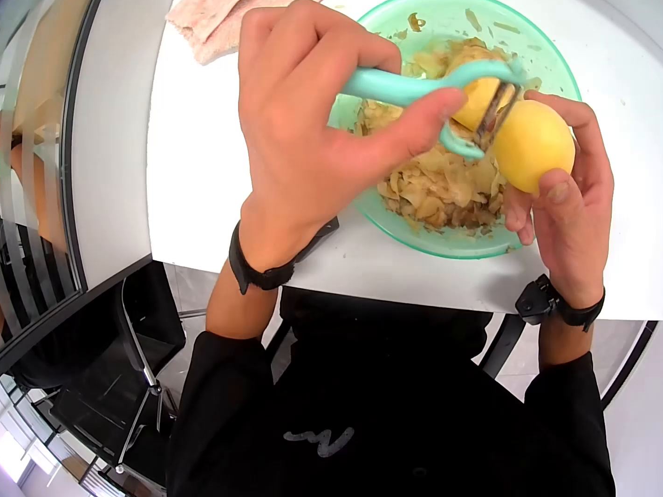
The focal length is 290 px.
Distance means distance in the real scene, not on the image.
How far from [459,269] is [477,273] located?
0.024 metres

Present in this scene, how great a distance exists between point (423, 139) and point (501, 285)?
259 mm

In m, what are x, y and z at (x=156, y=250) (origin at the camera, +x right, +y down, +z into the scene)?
(-0.249, 0.002, 0.351)

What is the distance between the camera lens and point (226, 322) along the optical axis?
29.7 centimetres

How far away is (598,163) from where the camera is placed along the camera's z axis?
0.380 feet

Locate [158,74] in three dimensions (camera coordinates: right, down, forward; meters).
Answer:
(-0.227, -0.222, 0.266)

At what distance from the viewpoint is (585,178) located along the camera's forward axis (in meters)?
0.130

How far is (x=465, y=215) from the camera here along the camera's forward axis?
9.09 inches

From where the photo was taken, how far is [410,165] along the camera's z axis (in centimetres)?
23.5

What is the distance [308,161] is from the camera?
0.132 meters

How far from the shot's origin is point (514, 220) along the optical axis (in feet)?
0.484

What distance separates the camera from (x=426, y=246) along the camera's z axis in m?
0.218

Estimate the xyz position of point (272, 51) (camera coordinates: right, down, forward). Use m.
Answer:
(-0.029, -0.089, 0.105)

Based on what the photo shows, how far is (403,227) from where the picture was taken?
22.0cm
